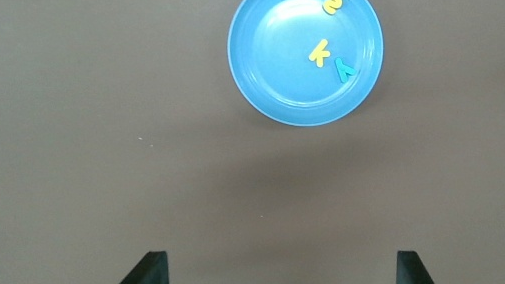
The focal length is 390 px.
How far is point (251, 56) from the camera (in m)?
0.50
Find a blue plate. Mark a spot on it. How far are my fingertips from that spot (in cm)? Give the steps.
Where the fingertips would meet: at (283, 259), depth ≈ 16.4 cm
Blue plate: at (306, 41), depth ≈ 50.7 cm
Ahead = object depth - fingertip depth = 50.7 - 16.4 = 34.3 cm
Right of the fingertips ≈ 0.8 cm
Down from the fingertips ≈ -15.6 cm
Distance = √(ahead² + right² + down²) = √(34.3² + 0.8² + (-15.6)²) = 37.7 cm
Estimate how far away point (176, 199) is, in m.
0.55
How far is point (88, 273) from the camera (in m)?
0.57
